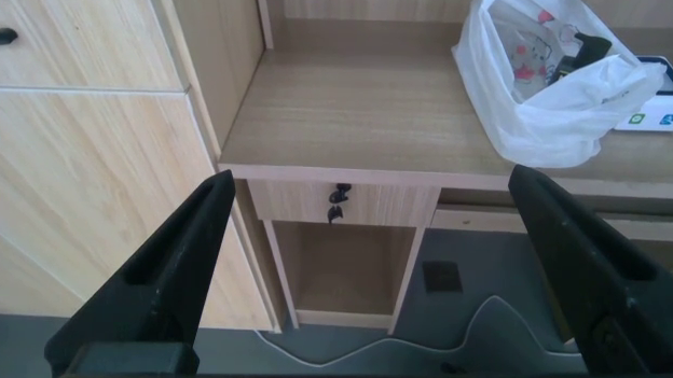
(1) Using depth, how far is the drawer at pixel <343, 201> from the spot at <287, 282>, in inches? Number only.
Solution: 12.0
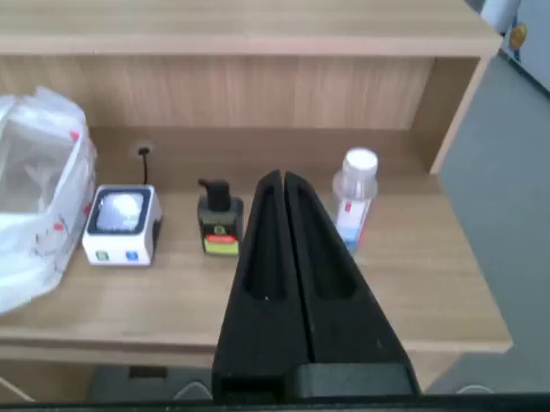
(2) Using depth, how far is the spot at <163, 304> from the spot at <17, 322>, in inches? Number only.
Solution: 7.4
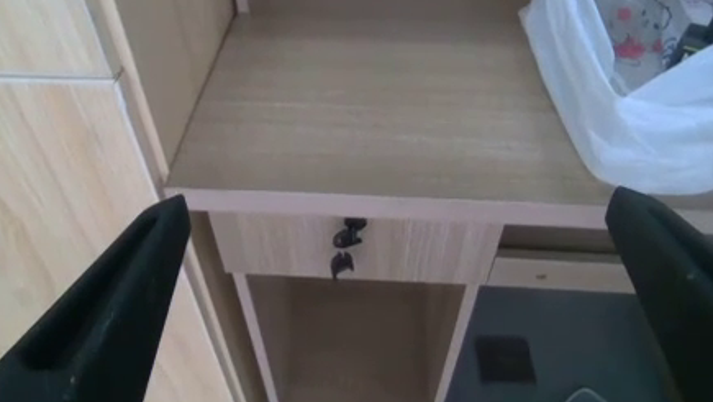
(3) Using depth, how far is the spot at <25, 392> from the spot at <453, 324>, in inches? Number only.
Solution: 23.9
